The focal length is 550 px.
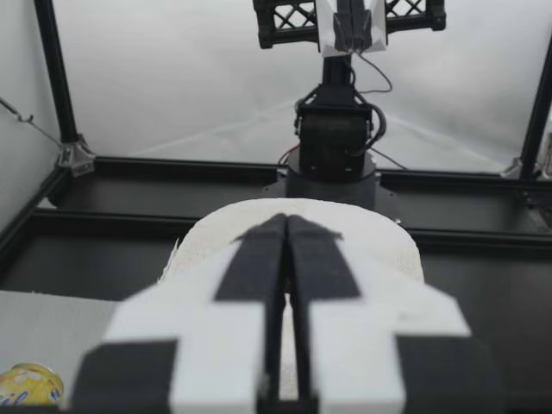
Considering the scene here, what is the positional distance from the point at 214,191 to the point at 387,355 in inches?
28.86

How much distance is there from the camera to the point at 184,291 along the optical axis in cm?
7.6

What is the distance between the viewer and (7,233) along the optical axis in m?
0.674

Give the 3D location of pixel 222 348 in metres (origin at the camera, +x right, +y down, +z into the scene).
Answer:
(-0.008, 0.017, 0.063)

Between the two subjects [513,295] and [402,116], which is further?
[402,116]

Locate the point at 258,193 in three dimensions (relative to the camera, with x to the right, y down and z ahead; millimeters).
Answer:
(-49, -14, 776)

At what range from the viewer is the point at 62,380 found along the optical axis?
0.508 metres

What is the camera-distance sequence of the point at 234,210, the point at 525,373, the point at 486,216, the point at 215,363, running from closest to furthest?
the point at 215,363 → the point at 234,210 → the point at 525,373 → the point at 486,216

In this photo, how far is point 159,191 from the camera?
781 mm

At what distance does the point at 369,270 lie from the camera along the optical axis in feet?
0.271

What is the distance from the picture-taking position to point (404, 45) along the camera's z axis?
0.799 meters

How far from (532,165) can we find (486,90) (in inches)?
5.42

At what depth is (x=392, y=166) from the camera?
86.3cm

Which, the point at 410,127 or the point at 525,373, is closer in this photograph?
the point at 525,373

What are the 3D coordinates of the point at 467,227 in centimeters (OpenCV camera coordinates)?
(23.0, 3.1, 72.4)

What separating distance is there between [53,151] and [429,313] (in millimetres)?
813

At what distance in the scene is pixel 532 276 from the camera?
25.40 inches

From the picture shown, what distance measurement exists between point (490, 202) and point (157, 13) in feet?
1.757

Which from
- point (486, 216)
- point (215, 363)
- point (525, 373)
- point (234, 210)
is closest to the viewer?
point (215, 363)

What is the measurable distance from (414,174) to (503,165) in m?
0.179

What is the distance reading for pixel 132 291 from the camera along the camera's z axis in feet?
2.015
